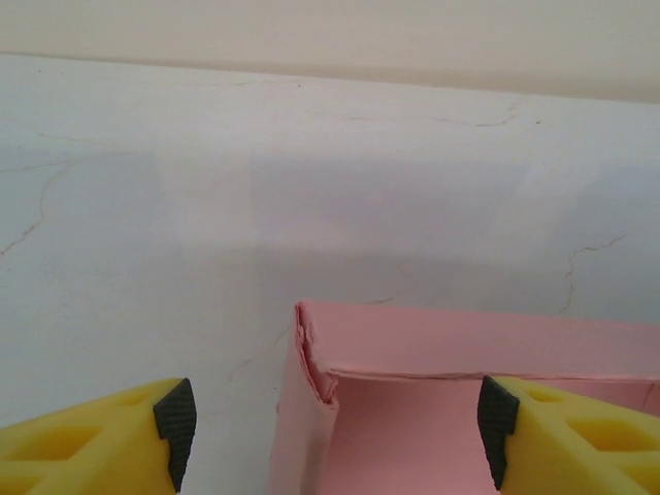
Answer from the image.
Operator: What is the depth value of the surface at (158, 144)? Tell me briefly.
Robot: About 14.3 inches.
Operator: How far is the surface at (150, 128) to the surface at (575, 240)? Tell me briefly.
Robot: 15.7 inches
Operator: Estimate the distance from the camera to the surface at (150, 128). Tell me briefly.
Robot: 14.7 inches, roughly.
